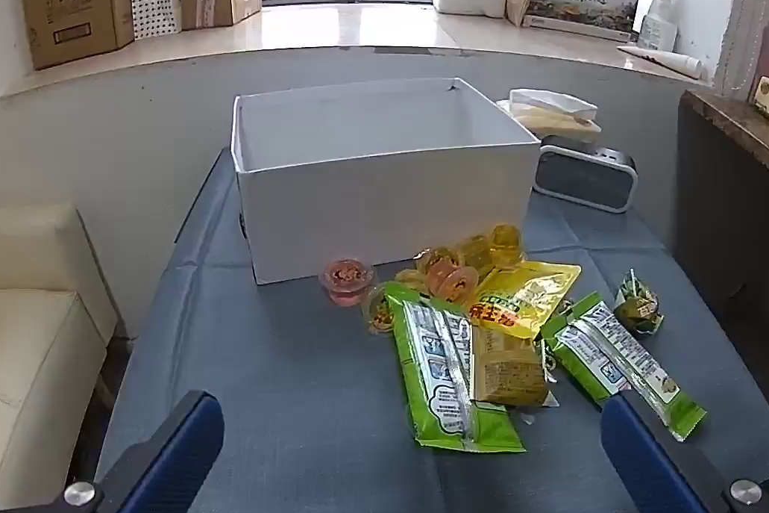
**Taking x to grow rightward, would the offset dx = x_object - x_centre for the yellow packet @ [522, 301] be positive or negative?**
positive

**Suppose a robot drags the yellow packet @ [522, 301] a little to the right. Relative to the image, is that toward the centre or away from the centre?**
away from the centre

